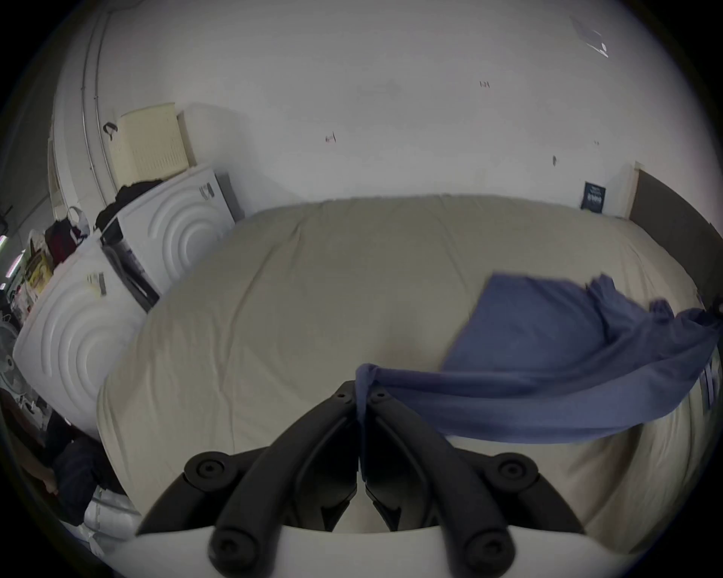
Is it more than 90 centimetres from the camera to point (361, 271)? no
Give me the range from the camera to point (507, 295). I need it in cm. Say it as you would aloud. thirty centimetres
Estimate depth: point (354, 104). I need it in cm. Say it as you would aloud. sixty-five centimetres
Depth of point (314, 240) from the viewer? I need it in cm. Say it as you would aloud. fifty-five centimetres
